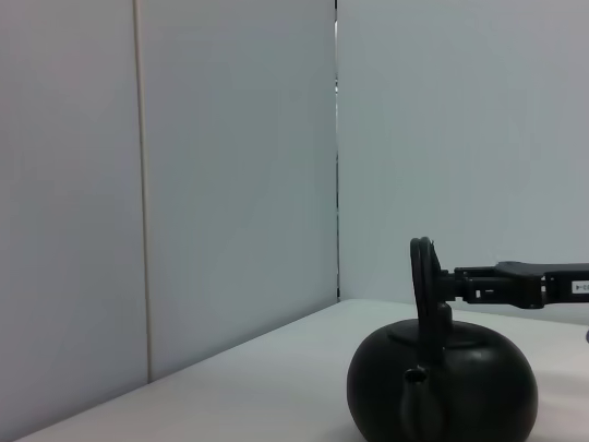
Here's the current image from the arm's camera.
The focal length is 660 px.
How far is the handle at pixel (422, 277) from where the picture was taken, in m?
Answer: 0.448 metres
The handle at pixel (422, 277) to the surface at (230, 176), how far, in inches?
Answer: 14.0 inches
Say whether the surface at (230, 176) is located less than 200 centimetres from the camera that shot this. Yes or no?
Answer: yes
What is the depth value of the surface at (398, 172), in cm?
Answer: 93.4 centimetres
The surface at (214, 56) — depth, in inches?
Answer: 28.2 inches
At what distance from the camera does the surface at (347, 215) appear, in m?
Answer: 0.982 metres
